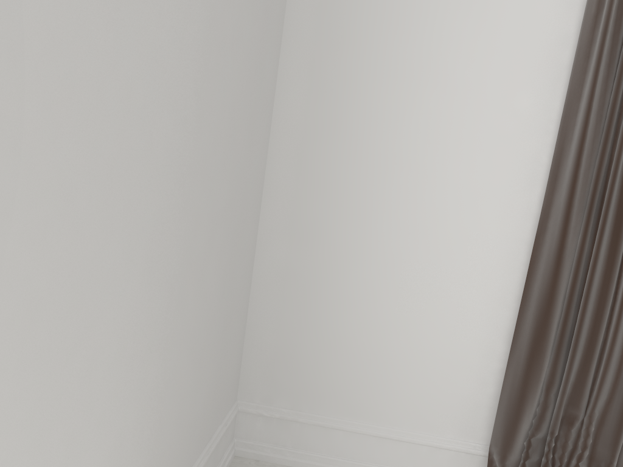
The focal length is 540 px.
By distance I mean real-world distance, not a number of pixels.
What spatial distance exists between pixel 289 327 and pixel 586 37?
1.42 meters

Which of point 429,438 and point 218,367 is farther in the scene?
point 429,438

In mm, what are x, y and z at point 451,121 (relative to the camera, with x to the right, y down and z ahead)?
(491, -392, 1896)

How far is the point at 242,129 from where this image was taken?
62.4 inches

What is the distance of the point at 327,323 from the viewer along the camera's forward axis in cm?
201

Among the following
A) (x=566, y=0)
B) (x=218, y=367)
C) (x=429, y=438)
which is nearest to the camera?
(x=218, y=367)

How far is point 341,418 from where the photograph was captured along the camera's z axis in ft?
6.65

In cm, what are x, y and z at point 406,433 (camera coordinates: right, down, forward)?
(35, 74, 200)

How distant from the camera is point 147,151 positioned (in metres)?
0.96

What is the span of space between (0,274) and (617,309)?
5.81ft

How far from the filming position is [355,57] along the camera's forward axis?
1.92 m

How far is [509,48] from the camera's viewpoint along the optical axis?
1853 millimetres

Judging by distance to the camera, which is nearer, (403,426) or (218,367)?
(218,367)

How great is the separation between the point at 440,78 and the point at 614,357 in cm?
110

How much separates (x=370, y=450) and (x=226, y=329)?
2.50 ft

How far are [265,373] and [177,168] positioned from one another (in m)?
1.15

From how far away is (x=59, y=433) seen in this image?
803mm

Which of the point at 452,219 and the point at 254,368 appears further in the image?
the point at 254,368

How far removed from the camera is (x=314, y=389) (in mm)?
2032

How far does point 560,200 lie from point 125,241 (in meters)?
1.44

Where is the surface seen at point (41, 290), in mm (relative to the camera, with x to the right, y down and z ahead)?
(-353, 74, 706)

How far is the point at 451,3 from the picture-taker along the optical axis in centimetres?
187

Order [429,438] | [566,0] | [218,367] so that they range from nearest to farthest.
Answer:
[218,367] → [566,0] → [429,438]
